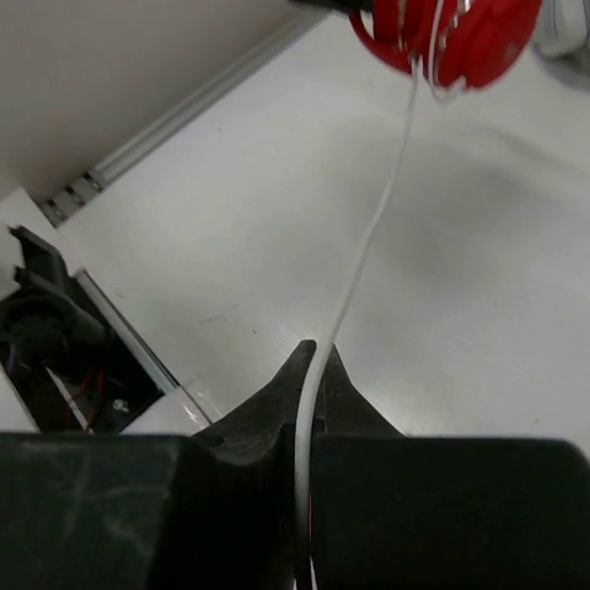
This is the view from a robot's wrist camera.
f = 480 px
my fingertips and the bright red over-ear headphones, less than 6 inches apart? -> no
